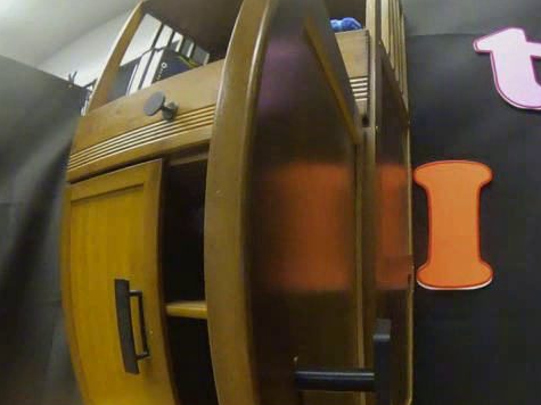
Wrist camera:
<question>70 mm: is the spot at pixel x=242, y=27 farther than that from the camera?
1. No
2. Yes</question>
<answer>2</answer>
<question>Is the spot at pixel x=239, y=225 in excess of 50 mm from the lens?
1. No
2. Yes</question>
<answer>2</answer>
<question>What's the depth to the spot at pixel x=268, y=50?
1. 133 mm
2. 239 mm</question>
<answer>1</answer>
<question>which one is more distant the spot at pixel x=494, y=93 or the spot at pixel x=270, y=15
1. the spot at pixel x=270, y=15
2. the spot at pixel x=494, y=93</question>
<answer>2</answer>
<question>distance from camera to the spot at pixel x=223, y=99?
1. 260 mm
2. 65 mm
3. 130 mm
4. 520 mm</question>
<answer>3</answer>
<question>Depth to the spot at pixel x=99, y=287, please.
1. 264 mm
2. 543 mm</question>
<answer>2</answer>
